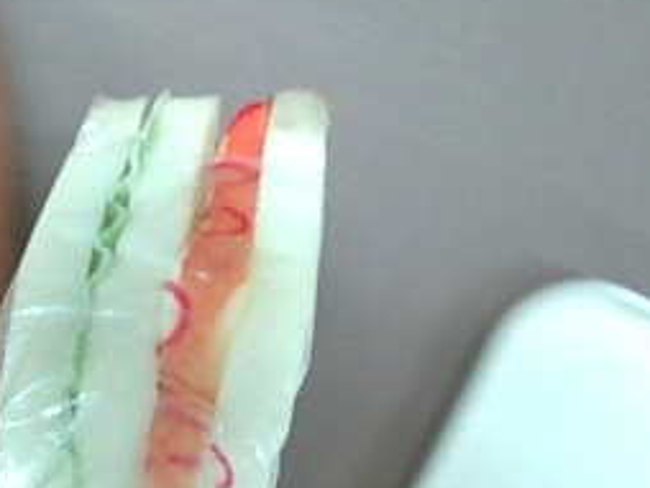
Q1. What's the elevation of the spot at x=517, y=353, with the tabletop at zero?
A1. 0 millimeters

